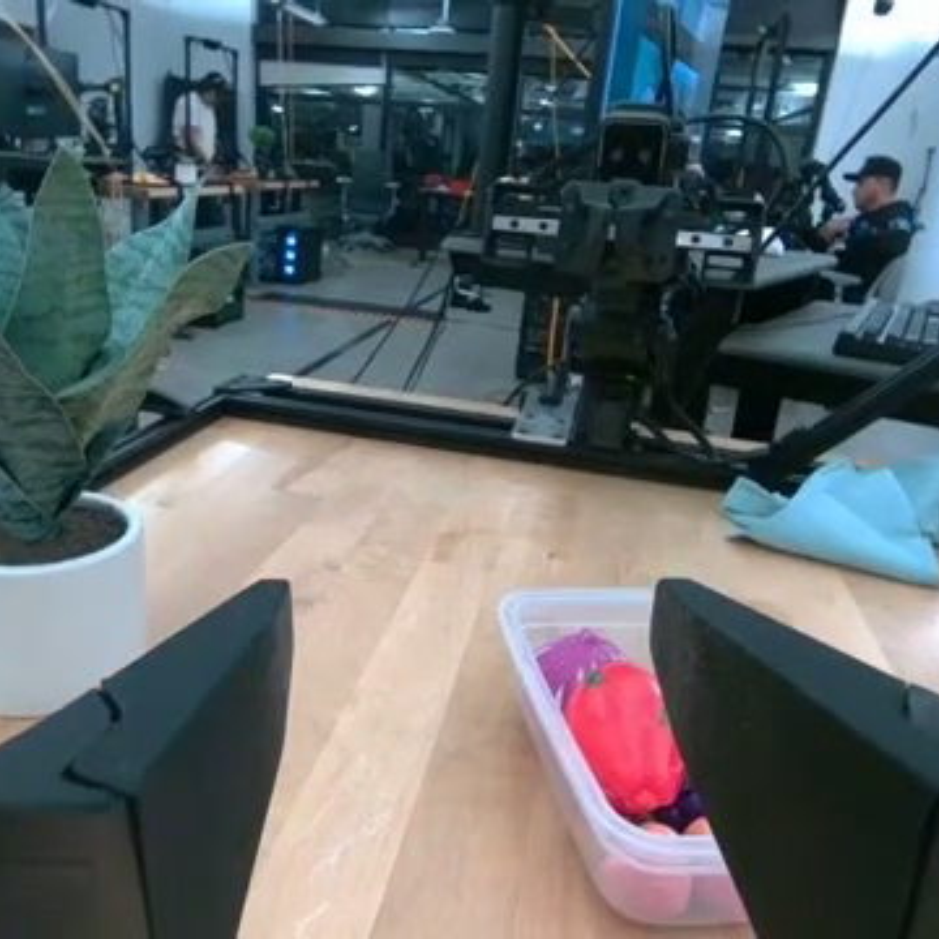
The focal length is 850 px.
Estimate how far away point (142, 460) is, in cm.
67.8
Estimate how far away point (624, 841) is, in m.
0.281
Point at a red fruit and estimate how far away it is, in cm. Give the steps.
Position in the image: (614, 708)
Endpoints: (594, 669), (662, 804)
Apparent size = √((662 - 594)² + (804 - 669)²) = 151 px
Actual size ≈ 5.9 cm
Distance from the camera = focal length × actual size / apparent size = 850 × 5.9 / 151 = 33.2 cm
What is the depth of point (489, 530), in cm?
60.6
